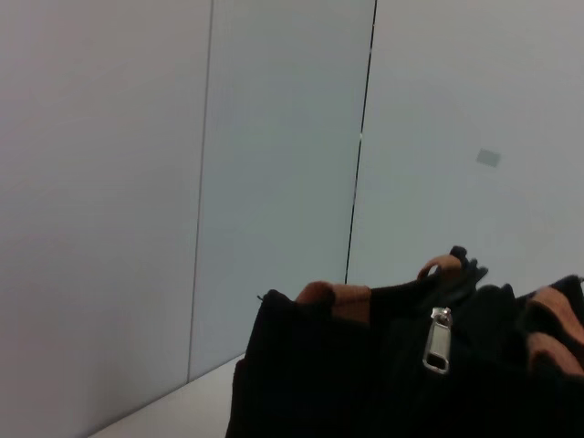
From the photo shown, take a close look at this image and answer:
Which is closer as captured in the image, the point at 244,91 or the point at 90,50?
the point at 90,50

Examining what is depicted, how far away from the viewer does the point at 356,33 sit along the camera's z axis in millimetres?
829

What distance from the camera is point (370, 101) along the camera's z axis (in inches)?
35.06

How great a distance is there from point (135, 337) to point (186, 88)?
0.762 feet

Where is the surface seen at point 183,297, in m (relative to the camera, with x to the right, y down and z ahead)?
(-0.102, 0.077, 0.556)

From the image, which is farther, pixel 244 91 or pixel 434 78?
pixel 434 78

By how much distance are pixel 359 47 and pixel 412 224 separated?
0.284 meters

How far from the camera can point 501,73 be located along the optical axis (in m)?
0.794

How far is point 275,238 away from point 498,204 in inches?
13.55

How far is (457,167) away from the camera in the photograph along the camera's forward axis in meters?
0.836

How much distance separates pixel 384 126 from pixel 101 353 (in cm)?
58.0

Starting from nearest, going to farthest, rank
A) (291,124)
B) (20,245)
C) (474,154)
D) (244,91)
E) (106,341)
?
(20,245)
(106,341)
(244,91)
(291,124)
(474,154)

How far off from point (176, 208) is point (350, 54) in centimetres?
42.6

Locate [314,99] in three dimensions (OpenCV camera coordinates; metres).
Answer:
(0.038, -0.162, 0.743)

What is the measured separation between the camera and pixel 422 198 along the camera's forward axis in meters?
0.867

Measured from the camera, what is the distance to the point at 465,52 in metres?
0.814

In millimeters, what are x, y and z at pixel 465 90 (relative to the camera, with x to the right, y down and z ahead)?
(263, -191, 819)

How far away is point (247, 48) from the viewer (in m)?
0.595

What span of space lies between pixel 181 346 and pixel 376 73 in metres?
0.541

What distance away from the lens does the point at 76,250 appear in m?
0.432

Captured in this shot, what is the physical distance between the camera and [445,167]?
844 mm

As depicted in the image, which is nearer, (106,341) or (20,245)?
(20,245)

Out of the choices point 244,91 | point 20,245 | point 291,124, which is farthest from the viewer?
point 291,124
